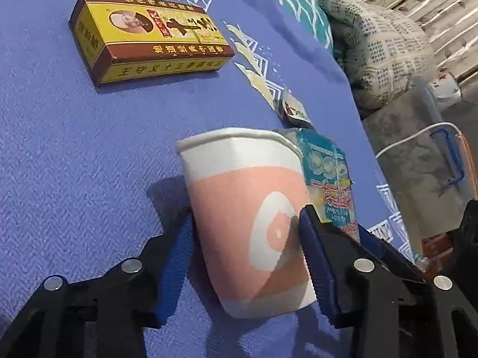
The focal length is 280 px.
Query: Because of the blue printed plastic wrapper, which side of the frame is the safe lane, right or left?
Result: left
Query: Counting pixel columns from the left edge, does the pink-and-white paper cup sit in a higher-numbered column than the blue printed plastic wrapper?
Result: no
